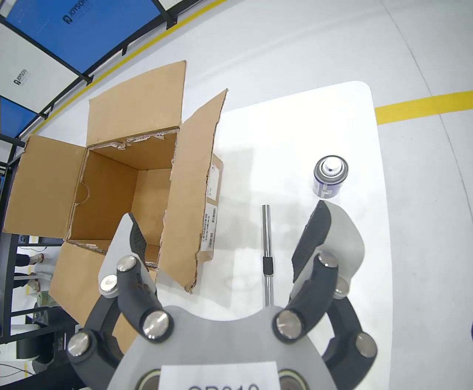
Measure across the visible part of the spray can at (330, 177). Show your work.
Actual size ≈ 4.4 cm
Endpoints: (314, 168), (342, 184)
Size in pixels = √((342 − 314)² + (184 − 168)²) = 32 px
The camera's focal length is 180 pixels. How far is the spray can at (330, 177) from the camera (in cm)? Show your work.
Distance = focal length × actual size / size in pixels = 180 × 4.4 / 32 = 24.8 cm
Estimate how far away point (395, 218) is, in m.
0.704
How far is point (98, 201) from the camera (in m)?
0.473
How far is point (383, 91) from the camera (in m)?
0.834
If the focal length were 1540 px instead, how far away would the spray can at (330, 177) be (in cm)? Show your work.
Distance = focal length × actual size / size in pixels = 1540 × 4.4 / 32 = 211.8 cm
